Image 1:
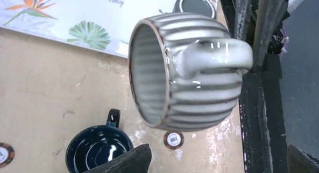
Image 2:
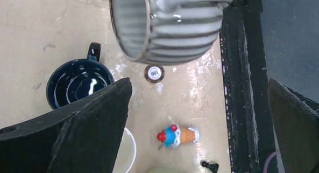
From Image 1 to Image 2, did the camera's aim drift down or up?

down

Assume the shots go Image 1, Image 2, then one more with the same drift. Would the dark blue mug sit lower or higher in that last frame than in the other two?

higher

